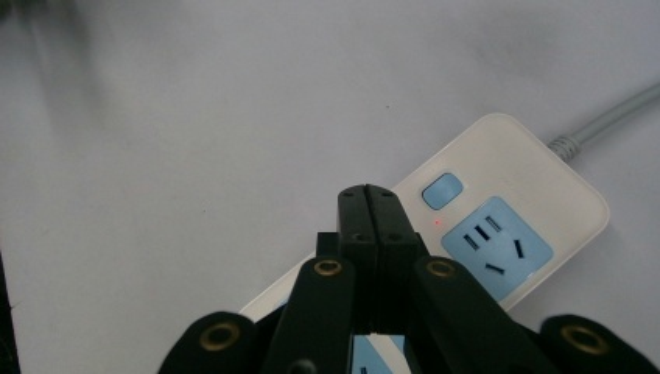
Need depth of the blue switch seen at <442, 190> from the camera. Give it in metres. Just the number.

0.155

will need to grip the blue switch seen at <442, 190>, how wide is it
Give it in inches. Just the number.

0.5

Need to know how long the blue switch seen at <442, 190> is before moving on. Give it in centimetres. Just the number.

1.8

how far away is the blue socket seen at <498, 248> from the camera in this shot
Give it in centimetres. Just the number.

14.4

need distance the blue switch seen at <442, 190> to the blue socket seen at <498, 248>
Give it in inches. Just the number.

1.3

